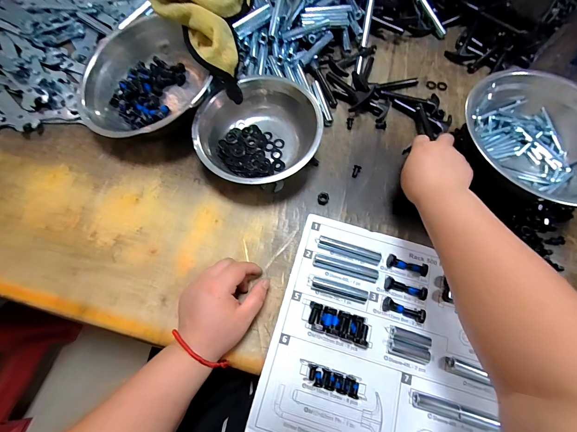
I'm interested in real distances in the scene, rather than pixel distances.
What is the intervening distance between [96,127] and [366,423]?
54.0cm

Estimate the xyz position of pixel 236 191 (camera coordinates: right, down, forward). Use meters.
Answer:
(-0.080, -0.038, 0.430)

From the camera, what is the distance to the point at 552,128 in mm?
419

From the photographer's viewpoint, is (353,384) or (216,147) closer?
(353,384)

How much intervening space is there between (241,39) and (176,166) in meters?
0.273

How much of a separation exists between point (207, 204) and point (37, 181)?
26.4cm

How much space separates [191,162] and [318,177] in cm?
20.5

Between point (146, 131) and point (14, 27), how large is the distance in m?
0.410

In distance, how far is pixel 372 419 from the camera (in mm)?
326

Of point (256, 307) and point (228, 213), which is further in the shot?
point (228, 213)

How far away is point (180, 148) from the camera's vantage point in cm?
46.1

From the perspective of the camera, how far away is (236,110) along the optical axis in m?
0.445

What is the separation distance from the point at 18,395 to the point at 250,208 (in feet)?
3.343

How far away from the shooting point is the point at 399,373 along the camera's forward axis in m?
0.344

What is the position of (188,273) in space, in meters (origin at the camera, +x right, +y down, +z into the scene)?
(-0.137, 0.078, 0.380)

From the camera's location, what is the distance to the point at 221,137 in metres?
0.449

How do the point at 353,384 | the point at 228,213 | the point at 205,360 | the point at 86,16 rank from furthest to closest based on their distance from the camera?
the point at 86,16, the point at 228,213, the point at 353,384, the point at 205,360

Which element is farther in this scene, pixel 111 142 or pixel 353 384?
pixel 111 142

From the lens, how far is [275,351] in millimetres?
348

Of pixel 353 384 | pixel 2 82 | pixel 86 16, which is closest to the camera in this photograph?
pixel 353 384

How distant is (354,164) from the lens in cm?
44.4

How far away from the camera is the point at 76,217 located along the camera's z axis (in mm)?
408

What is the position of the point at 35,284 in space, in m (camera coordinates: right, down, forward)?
(-0.333, 0.090, 0.366)
